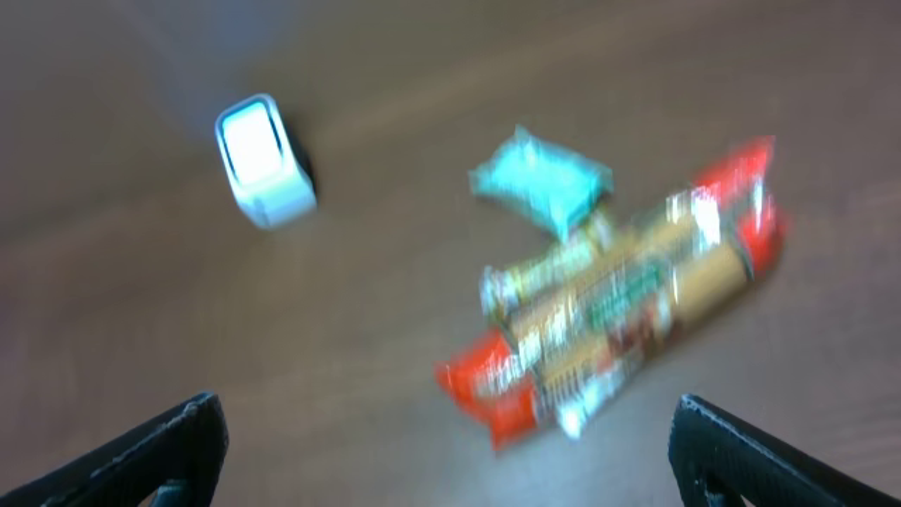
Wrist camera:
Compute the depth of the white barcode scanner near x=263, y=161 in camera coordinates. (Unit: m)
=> 0.566
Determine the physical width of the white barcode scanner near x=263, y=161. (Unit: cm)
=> 9.7
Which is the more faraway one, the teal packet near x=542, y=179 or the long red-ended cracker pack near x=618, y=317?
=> teal packet
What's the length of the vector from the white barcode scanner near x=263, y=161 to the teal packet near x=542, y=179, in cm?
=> 34.1
